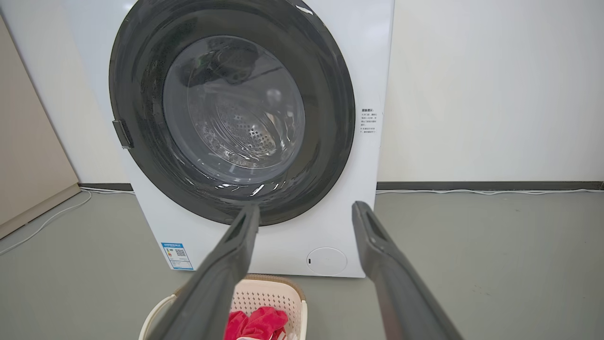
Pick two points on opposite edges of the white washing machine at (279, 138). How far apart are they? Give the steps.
Real size ≈ 56.8 cm
Edges: (114, 138), (380, 138)
Size in pixels = 380 - 114 = 266 px
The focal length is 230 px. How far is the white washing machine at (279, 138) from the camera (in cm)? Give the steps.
Distance = focal length × real size / size in pixels = 230 × 56.8 / 266 = 49.1 cm
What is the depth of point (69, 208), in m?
1.258
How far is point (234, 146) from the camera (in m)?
0.557
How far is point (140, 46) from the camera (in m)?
0.417
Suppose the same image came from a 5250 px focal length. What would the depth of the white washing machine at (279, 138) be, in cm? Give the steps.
Distance = focal length × real size / size in pixels = 5250 × 56.8 / 266 = 1121.1 cm
